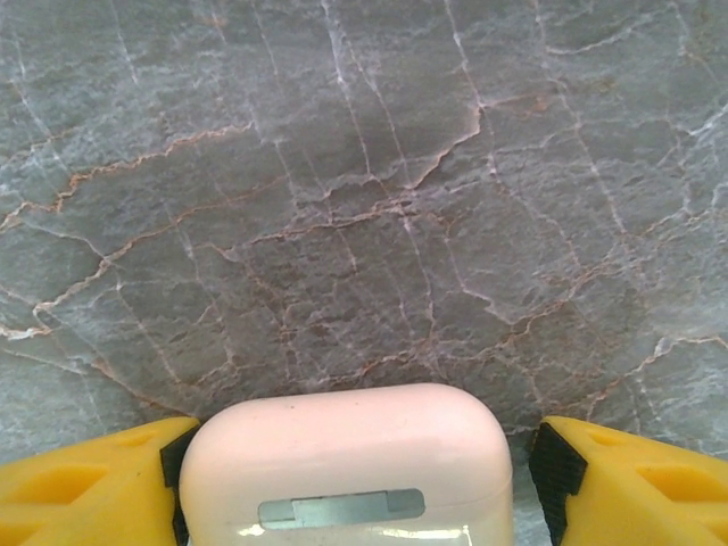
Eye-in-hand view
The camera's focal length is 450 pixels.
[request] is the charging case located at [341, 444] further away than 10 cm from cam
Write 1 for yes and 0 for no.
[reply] 0
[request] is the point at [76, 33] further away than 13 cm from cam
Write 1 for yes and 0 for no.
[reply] 0
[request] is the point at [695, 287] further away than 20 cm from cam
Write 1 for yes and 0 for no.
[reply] 0
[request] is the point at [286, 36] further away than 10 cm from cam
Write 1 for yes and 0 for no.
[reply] 0
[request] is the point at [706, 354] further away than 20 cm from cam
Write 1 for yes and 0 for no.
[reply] 0
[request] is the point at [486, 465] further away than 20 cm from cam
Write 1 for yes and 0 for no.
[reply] 0
